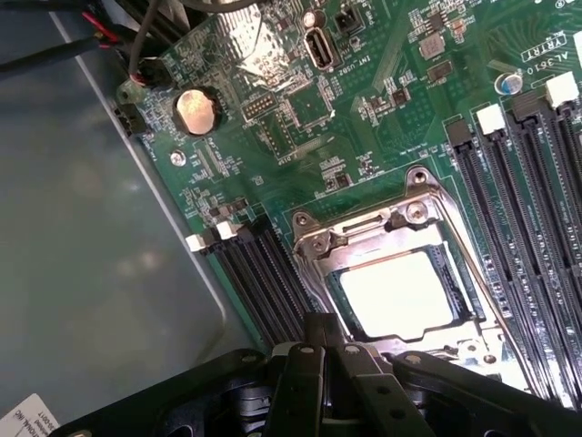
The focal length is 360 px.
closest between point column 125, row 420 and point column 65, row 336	point column 125, row 420
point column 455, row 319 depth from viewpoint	158 millimeters
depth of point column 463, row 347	163 millimeters
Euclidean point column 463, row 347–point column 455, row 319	17 millimeters
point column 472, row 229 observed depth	145 millimeters
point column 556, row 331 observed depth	149 millimeters
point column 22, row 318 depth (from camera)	117 millimeters
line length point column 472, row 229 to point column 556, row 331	57 millimeters
